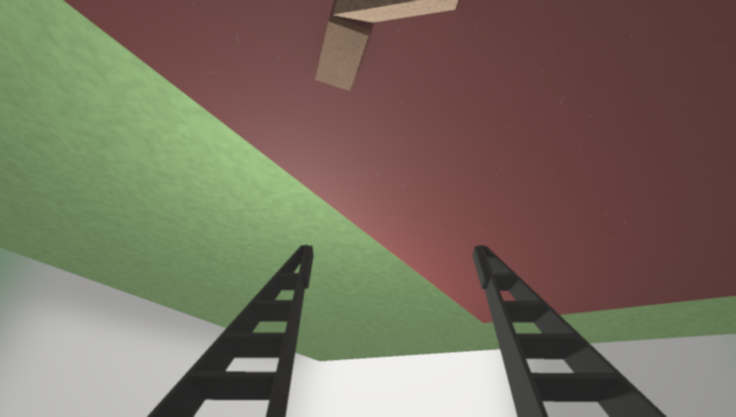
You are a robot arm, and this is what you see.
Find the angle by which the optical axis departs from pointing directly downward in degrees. 55
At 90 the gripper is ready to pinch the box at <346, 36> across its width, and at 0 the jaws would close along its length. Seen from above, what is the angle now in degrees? 72
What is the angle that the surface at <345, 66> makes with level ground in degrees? 0
